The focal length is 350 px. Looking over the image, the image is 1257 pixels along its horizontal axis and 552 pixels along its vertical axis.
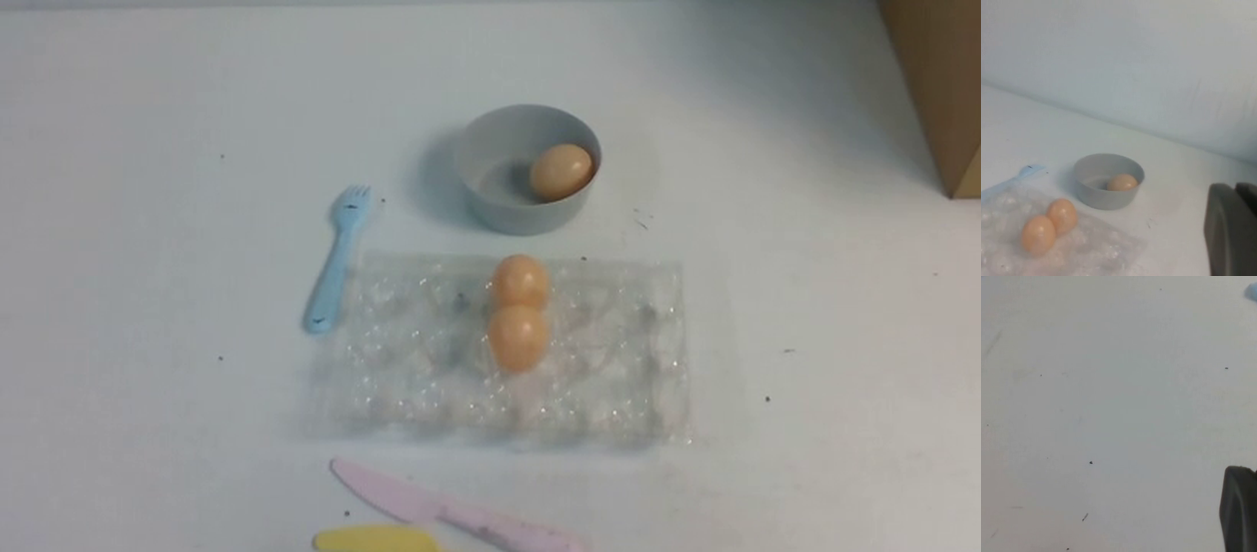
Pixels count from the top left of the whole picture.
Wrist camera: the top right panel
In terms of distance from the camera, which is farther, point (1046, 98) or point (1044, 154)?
point (1046, 98)

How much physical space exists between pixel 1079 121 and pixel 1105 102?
0.082 m

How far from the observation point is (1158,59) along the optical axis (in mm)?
772

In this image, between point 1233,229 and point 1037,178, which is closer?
point 1233,229

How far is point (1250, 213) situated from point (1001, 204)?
0.504 meters

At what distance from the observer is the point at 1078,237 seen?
1.591ft

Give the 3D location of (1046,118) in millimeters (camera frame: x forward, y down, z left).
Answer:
(868, -49, 183)

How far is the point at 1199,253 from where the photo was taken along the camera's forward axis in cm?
49.3

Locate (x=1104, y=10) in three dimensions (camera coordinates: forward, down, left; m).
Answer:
(0.771, -0.282, 0.033)

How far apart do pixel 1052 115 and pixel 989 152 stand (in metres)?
0.235

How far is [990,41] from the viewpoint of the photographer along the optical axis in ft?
3.115

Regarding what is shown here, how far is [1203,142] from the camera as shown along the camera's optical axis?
0.810 metres

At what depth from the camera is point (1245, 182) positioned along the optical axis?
2.247ft

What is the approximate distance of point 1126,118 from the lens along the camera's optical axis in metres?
0.873

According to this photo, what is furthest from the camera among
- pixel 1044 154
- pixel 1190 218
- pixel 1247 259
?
pixel 1044 154

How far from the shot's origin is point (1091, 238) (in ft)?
1.604

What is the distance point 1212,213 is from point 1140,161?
60.0 centimetres
